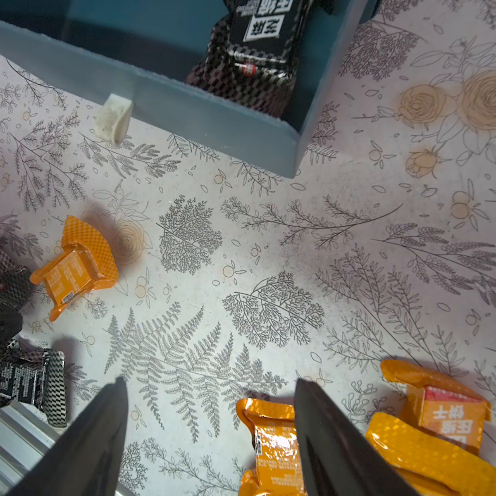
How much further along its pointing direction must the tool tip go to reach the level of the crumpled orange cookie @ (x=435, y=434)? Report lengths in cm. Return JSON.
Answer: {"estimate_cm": 4.1}
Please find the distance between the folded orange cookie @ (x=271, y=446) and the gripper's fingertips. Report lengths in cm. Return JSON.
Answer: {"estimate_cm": 13.8}
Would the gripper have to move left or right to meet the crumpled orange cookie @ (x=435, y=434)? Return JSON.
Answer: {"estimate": "right"}
